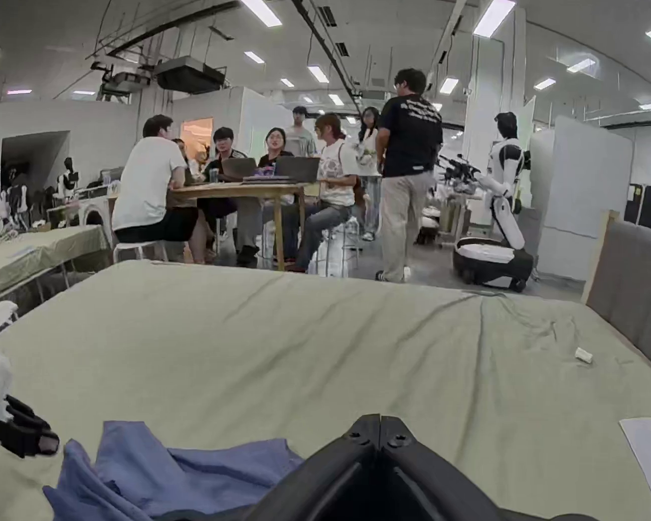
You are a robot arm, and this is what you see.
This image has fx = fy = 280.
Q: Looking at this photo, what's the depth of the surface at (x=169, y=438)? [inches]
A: 12.7 in
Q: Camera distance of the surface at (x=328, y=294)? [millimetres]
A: 814 mm
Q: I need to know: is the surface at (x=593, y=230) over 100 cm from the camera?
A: Yes
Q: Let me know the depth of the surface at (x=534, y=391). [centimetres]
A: 38.0 cm
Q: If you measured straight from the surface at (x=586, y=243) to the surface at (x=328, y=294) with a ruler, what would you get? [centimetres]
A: 292.2 cm
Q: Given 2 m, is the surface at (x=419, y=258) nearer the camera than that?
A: No
